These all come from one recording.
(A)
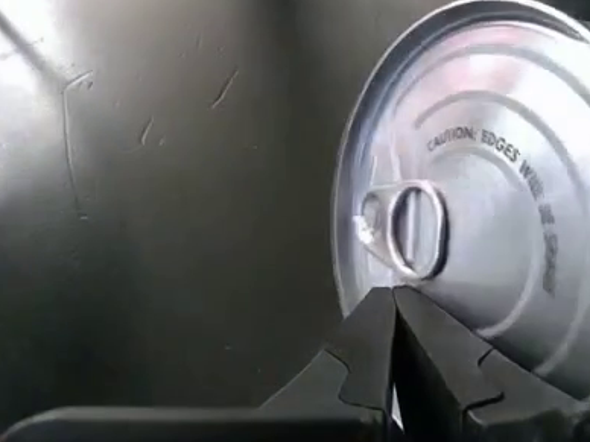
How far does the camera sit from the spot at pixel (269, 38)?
19.9 cm

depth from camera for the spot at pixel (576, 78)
8.0 cm

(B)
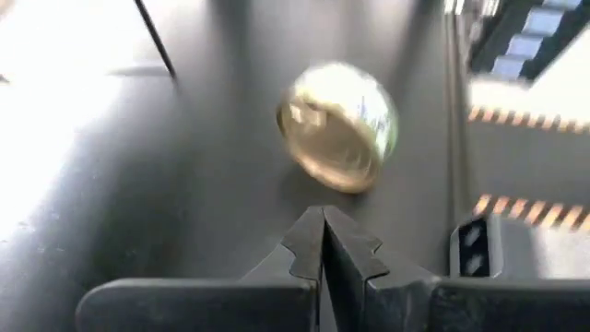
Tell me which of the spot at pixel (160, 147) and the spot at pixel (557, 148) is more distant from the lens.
the spot at pixel (557, 148)

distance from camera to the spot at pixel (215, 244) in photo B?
22.9 cm

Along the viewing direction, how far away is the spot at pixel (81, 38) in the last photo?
34.2 cm

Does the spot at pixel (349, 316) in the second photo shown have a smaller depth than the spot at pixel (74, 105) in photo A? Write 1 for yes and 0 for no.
1

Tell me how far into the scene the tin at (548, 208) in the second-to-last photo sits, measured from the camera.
8.3 cm

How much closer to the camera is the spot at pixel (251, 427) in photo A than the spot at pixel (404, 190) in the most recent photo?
21.5 cm

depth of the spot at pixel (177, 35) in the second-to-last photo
21.1 cm

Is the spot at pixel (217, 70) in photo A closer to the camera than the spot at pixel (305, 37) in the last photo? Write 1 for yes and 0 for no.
1

